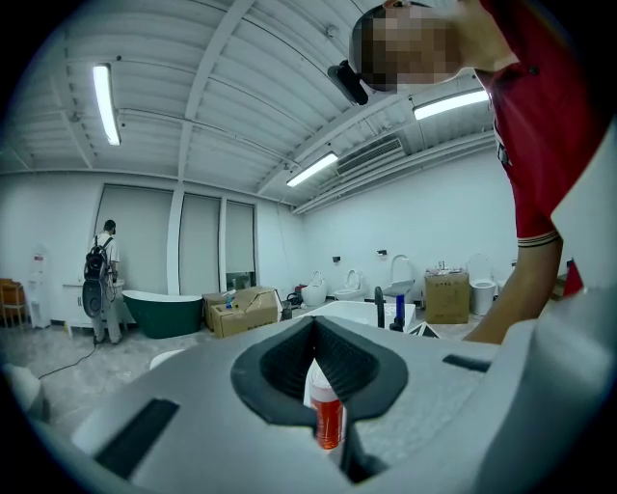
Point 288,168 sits 93.0 inches from the camera.
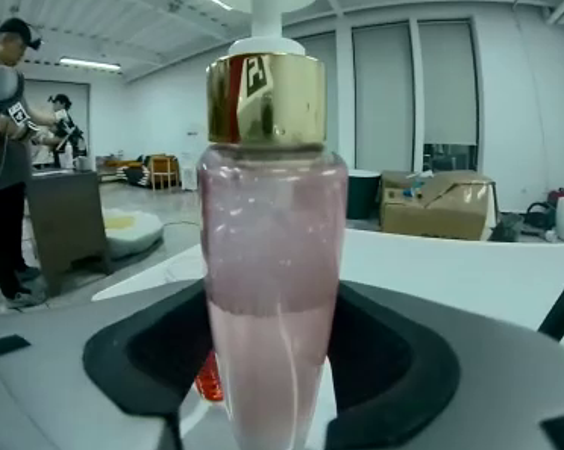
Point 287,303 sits 3.1 inches from the camera.
